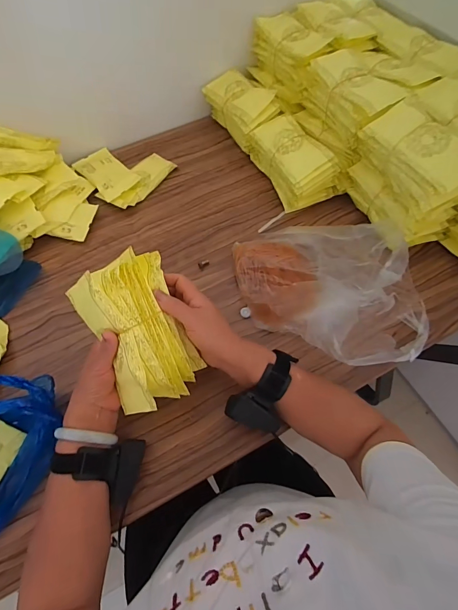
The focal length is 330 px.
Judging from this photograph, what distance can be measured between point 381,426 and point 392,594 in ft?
0.634

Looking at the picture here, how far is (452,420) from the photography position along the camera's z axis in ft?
3.823

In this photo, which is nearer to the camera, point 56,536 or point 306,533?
point 306,533

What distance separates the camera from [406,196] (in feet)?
1.633

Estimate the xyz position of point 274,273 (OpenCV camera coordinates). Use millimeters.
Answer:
(76, -52, 547)

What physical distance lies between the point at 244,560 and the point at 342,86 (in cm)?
68.4

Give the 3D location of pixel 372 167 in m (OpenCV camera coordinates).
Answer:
(0.248, -0.238, 0.566)

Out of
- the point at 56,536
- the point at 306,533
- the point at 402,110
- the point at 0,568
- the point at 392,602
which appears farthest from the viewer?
the point at 402,110

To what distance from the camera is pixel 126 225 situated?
2.097 feet

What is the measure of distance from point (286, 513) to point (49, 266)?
21.52 inches

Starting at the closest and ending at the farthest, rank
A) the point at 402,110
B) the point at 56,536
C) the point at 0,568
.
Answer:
1. the point at 56,536
2. the point at 0,568
3. the point at 402,110

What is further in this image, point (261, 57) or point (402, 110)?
point (261, 57)

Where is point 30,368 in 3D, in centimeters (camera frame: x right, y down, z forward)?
(-30.9, 9.8, 50.9)

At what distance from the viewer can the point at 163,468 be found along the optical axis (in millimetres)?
438

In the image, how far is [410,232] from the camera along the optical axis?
20.72 inches

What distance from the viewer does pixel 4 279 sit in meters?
0.584

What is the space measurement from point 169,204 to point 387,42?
1.687ft

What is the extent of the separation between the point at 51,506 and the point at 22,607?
0.296 feet

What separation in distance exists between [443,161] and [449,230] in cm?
15.2

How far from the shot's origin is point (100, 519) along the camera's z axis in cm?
38.0

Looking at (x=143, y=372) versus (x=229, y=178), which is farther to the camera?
(x=229, y=178)

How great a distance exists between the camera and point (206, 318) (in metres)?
0.403

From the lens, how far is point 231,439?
17.69 inches
